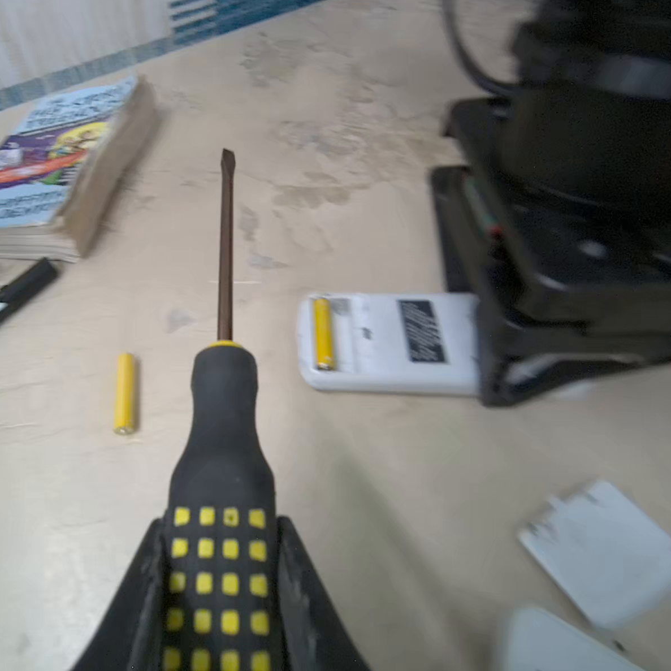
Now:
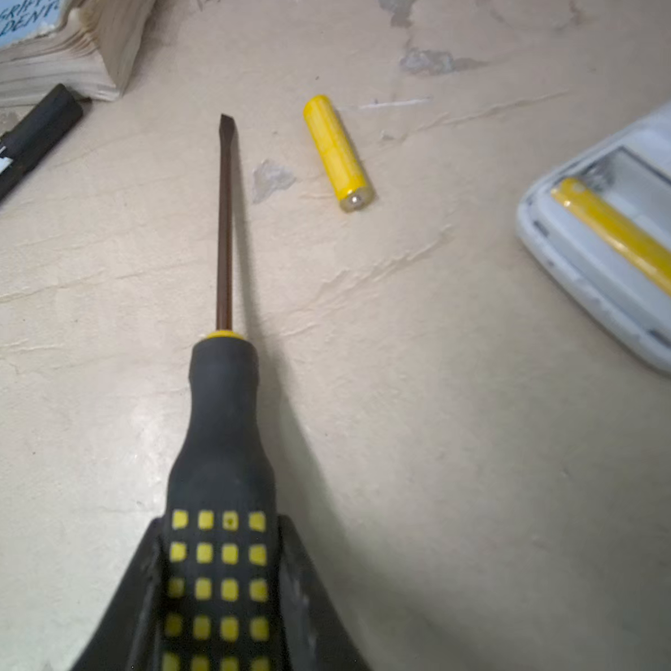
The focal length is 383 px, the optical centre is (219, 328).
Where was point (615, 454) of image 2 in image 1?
[338, 457]
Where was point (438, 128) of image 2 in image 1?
[266, 297]
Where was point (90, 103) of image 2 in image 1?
[61, 265]
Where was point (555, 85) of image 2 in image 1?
[318, 280]
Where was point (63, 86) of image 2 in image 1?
[46, 258]
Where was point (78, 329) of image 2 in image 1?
[49, 411]
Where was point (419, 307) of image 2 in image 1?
hidden
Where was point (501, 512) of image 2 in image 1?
[291, 492]
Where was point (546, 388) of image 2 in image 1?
[311, 429]
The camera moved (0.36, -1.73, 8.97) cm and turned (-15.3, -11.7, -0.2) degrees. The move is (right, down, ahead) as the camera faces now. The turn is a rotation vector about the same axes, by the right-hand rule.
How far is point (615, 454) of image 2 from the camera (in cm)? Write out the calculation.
Same point in image 1: (338, 457)
Lens distortion: small, but non-square pixels can throw off triangulation
Estimated depth ≈ 8.7 cm
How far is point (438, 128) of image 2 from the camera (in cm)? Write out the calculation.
Same point in image 1: (266, 297)
Lens distortion: small, but non-square pixels can throw off triangulation
Estimated depth ≈ 12.9 cm
